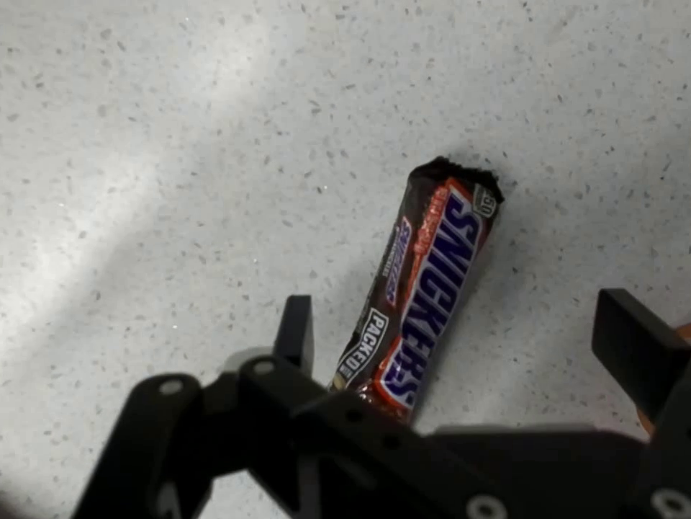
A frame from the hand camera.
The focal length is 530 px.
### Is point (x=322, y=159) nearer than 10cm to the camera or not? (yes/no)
no

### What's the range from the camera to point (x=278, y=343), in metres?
~0.129m

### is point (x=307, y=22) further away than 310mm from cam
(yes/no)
no

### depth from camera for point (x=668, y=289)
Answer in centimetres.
~21.9cm

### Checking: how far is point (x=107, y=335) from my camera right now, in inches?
~8.1in

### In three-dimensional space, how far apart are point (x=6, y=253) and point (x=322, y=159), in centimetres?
~12.3cm

